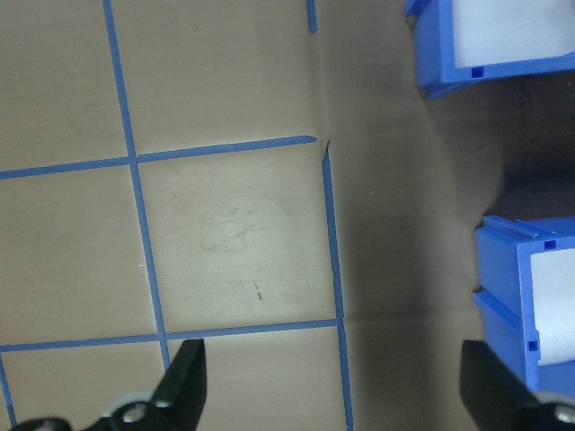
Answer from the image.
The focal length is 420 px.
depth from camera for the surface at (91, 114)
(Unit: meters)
0.524
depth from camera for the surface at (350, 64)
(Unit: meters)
0.496
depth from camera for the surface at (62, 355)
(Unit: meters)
0.581
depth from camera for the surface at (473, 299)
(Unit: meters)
0.531
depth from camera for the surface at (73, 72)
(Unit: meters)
0.517
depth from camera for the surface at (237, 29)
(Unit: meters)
0.497
